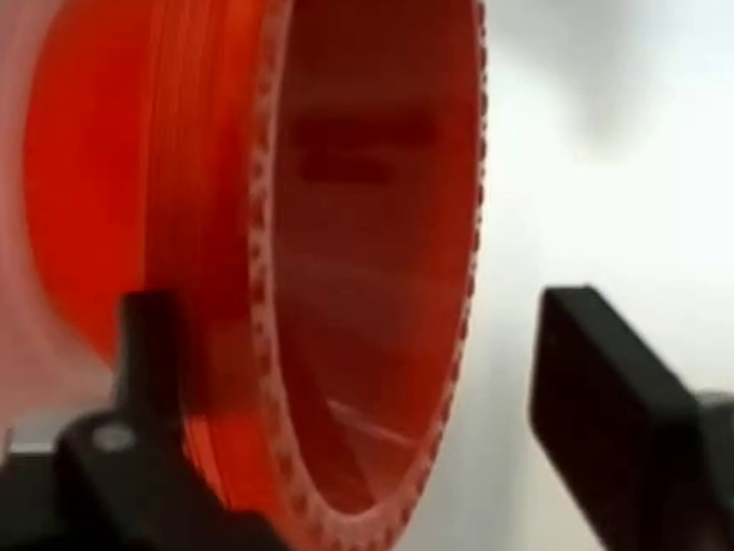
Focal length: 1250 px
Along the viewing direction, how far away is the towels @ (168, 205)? I can't tell, because I don't see any towels.
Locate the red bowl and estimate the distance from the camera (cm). (101, 108), 20 centimetres
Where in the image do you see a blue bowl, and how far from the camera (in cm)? I can't spot any blue bowl.
